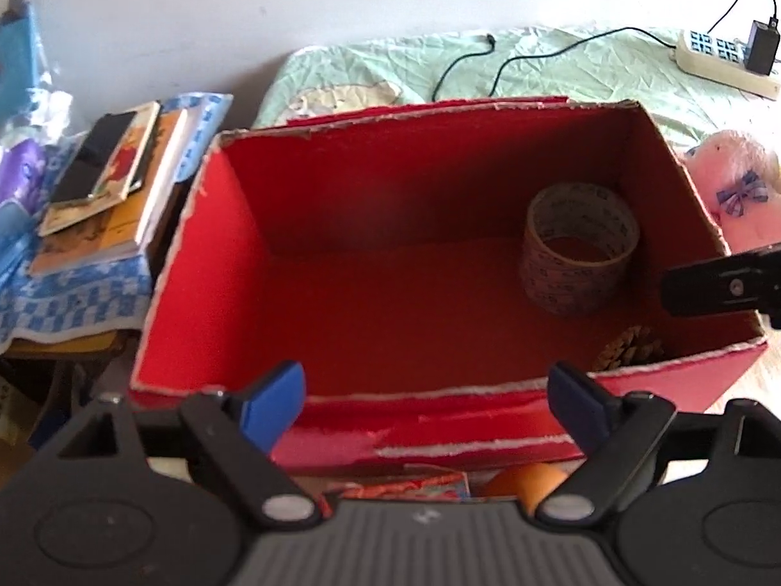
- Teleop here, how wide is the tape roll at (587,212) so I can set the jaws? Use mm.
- 73 millimeters.
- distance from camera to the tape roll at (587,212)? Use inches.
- 14.2 inches.
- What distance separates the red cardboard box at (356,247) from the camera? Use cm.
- 39.3 centimeters.
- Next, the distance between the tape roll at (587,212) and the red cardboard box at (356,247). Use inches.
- 7.5 inches.
